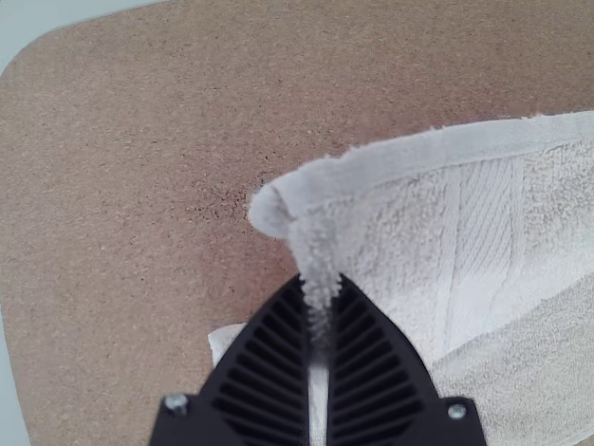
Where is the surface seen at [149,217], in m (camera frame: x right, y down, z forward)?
(-0.067, -0.003, 0.230)

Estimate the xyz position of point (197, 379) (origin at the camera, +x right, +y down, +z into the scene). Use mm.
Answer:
(-45, 69, 221)

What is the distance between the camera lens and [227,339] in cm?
22.2

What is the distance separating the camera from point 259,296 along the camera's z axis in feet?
0.75

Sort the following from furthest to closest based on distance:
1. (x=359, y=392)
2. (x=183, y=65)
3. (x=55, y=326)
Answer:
(x=183, y=65) → (x=55, y=326) → (x=359, y=392)

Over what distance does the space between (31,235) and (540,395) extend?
0.24 meters

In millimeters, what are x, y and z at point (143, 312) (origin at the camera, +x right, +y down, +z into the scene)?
(-69, 40, 223)

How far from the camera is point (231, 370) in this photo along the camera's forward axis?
81 mm

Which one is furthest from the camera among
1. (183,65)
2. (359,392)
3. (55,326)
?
(183,65)

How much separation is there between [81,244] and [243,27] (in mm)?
133

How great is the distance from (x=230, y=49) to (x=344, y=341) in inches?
7.56

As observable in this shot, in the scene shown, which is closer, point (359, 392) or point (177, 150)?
point (359, 392)

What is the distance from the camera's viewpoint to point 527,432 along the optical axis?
0.560 ft

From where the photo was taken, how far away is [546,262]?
174mm

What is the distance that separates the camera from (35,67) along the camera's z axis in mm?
238

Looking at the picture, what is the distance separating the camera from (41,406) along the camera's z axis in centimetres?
21.2

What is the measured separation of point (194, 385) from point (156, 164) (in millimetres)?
102

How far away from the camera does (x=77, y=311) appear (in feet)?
0.72

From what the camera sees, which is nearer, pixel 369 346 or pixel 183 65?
pixel 369 346

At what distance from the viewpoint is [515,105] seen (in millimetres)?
254

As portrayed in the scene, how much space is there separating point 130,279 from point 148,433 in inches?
2.83

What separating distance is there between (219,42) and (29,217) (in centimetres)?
13.0
